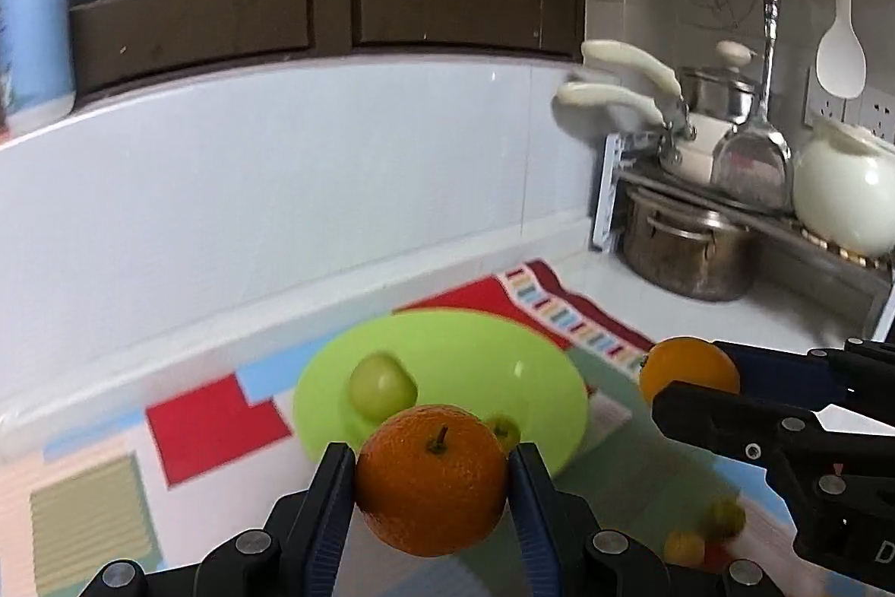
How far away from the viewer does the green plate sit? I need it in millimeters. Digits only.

392

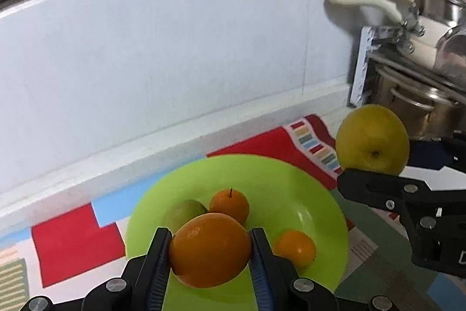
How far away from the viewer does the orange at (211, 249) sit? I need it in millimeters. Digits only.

100

